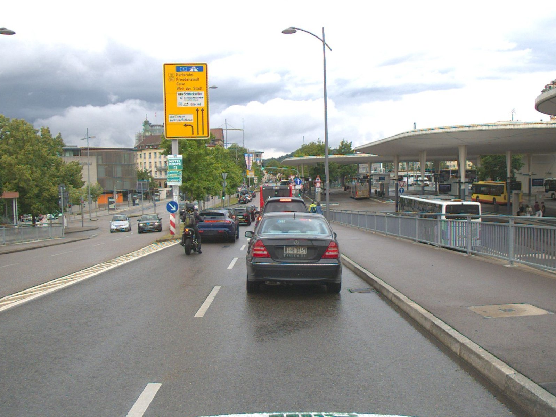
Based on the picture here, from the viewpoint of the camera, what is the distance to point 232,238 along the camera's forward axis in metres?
24.1

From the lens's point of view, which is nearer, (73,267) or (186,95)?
(73,267)

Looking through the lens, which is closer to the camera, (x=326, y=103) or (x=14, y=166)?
(x=326, y=103)

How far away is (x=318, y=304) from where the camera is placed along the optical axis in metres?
8.86

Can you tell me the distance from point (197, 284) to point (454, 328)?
19.8 feet

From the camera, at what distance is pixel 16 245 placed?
29411mm

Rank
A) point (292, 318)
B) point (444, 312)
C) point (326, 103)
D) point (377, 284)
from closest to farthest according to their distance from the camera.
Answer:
point (444, 312) < point (292, 318) < point (377, 284) < point (326, 103)

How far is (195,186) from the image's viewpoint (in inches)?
1555

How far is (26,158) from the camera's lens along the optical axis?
55.9m

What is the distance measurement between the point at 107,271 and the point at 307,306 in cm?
647

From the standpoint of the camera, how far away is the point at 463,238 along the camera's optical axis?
14.8 metres

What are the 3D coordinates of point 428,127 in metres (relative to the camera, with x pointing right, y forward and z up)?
(10.67, 39.48, 5.44)

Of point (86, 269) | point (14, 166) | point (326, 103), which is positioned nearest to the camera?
point (86, 269)

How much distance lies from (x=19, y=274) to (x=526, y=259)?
12.1 meters

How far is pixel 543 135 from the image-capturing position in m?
37.4

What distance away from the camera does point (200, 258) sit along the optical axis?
16.6 m

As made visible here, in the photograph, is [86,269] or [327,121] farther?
[327,121]

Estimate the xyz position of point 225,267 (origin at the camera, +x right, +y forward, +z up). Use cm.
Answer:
(-132, 1418, -141)

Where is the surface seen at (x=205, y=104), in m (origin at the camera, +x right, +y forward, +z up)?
(-3.74, 29.01, 5.13)

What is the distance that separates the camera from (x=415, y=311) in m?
7.85

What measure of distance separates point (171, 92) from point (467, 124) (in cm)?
1994

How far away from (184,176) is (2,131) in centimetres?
2783

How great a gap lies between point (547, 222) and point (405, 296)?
45778 mm
